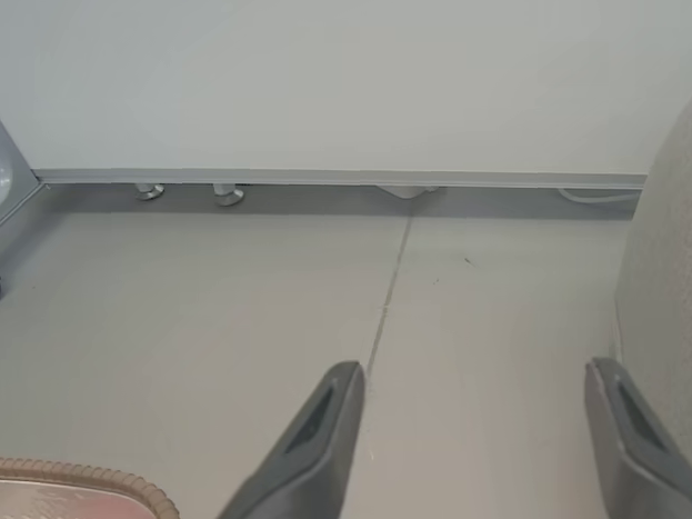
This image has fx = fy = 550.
Point [78, 62] vs point [179, 493]: is the first one nearer the camera? Return a boolean.
false
Depth reading at point [330, 443]?
9.0 cm
What is the true 3D distance from point [179, 493] to point [283, 180]?
37.7 cm
